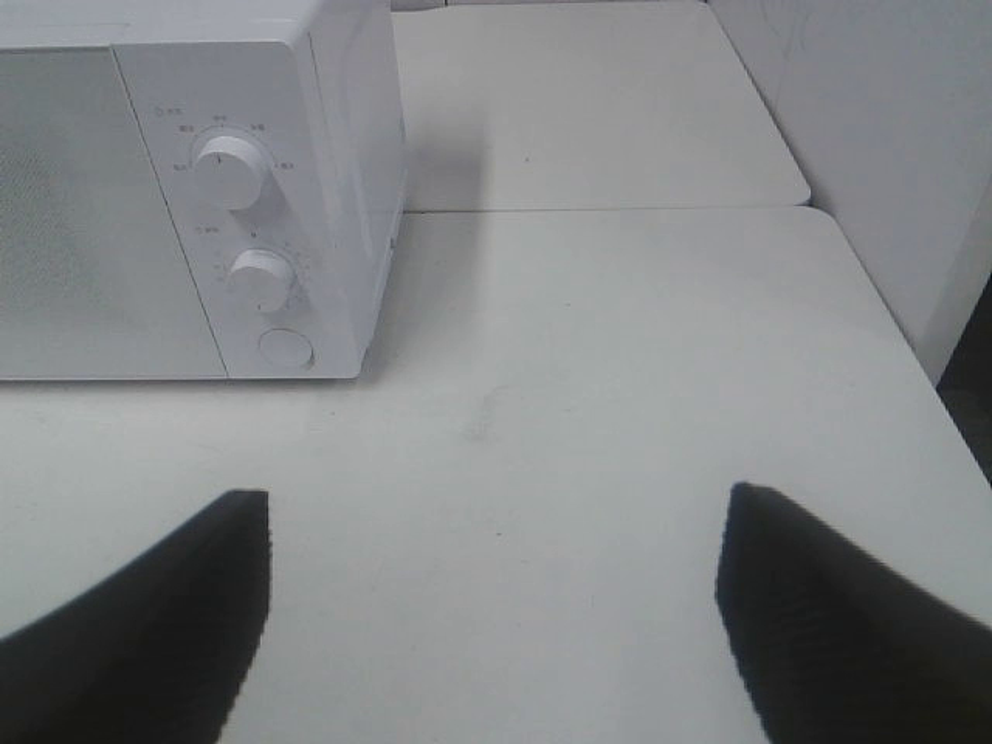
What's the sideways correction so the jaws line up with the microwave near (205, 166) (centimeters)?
Just about 15.0 centimeters to the left.
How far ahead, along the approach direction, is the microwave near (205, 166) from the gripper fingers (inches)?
About 13.0 inches along the axis.
